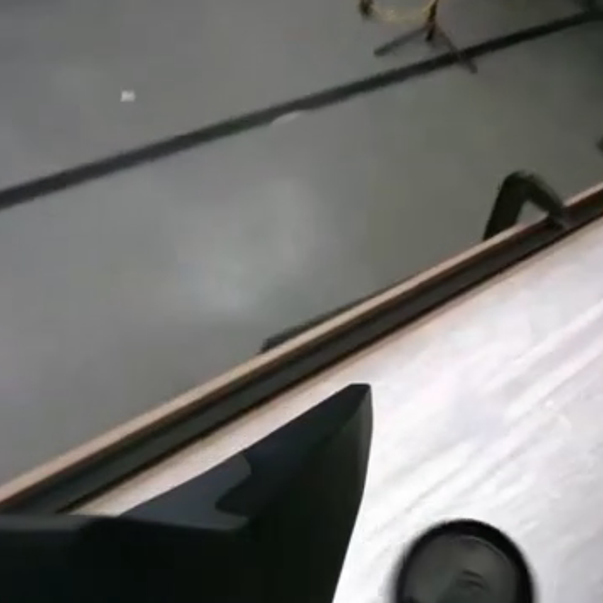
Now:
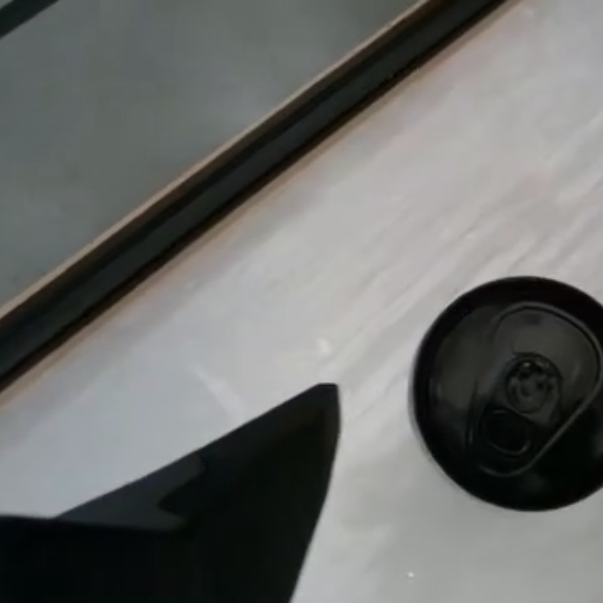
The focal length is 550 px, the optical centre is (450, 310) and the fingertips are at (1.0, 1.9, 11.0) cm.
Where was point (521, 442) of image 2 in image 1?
out of view
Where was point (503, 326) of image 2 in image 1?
[455, 551]
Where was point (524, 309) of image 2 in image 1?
[469, 541]
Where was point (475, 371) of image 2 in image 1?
[434, 582]
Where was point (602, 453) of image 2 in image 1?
out of view
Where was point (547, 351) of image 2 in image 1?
[481, 571]
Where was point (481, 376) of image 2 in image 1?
[438, 587]
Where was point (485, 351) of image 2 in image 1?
[442, 567]
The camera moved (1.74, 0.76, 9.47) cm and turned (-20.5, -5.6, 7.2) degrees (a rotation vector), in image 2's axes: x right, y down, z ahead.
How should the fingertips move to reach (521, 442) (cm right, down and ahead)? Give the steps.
Same point in image 1: out of view, so can't triangulate
Depth by eye ≈ 12.4 cm
Right of the camera = (x - centre x) · depth / focal length = (521 - 450) · 12.4 / 550 = 1.6 cm
Down from the camera = (y - centre y) · depth / focal length = (442 - 310) · 12.4 / 550 = 3.0 cm
From the fingertips = (right, down, depth) - fingertips = (1.6, 3.0, 12.4) - (1.0, 1.9, 11.0) = (0.6, 1.1, 1.4) cm
Between the fingers? maybe
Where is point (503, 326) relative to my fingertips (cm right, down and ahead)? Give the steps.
Same point in image 1: (455, 551)
Lens distortion: small
With the camera's turn undone = (455, 551) rotated by (20.5, 5.6, -7.2) degrees = (523, 336)
Shift in x = 523 - 503 = 20 px
Pixels from centre = 523 - 450 = 73 px
Depth = (focal length · move right - pixels from centre · move ahead) / shift = (550 · 1.74 - 73 · 9.47) / 20 = (957 - 691.31) / 20 = 265.69 / 20 = 13.3 cm
Right of the camera = (x - centre x) · depth / focal length = (503 - 450) · 13.3 / 550 = 1.3 cm
Down from the camera = (y - centre y) · depth / focal length = (326 - 310) · 13.3 / 550 = 0.4 cm
From the fingertips = (right, down, depth) - fingertips = (1.3, 0.4, 13.3) - (1.0, 1.9, 11.0) = (0.3, -1.5, 2.3) cm
Between the fingers? no
